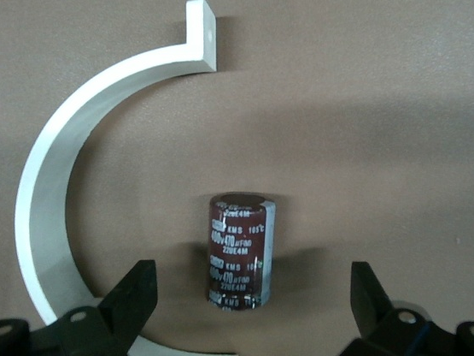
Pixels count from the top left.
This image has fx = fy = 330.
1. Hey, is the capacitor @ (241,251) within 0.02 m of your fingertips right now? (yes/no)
No
